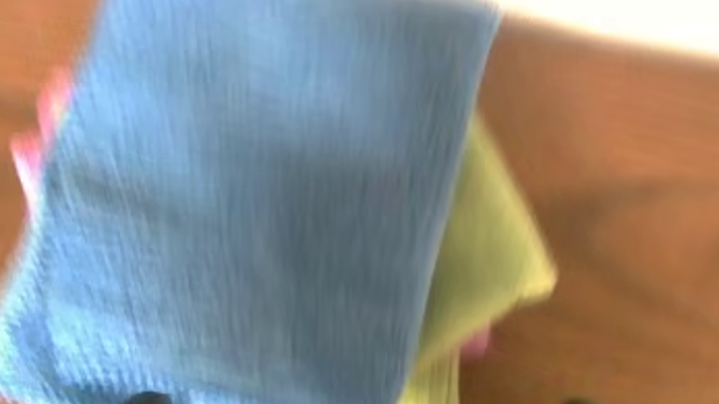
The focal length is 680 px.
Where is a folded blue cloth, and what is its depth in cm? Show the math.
Location: (260, 191)
Opposite edges: (49, 153), (435, 250)
Size in the image = sqrt((435 - 49)^2 + (250 - 153)^2) = 398 px
Actual size: about 11.5 cm
Distance = focal length * actual size / size in the image = 680 * 11.5 / 398 = 19.6 cm
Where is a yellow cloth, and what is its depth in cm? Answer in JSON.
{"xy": [487, 264], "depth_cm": 22.2}
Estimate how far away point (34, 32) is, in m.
0.319
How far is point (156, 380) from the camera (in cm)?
18.6
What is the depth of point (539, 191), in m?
0.316
